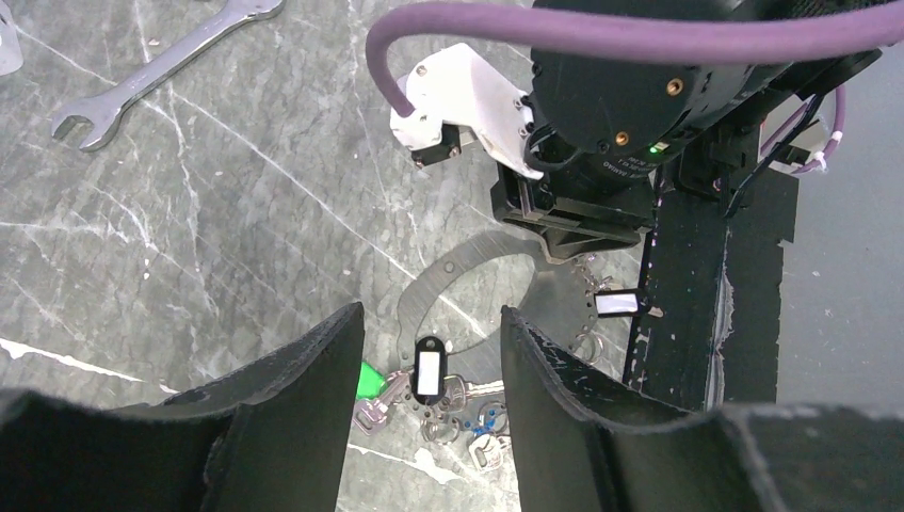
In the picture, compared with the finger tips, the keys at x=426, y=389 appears lower.
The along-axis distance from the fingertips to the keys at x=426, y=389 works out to 2.1 in.
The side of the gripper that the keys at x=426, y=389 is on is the left.
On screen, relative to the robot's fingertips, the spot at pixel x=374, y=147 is higher.
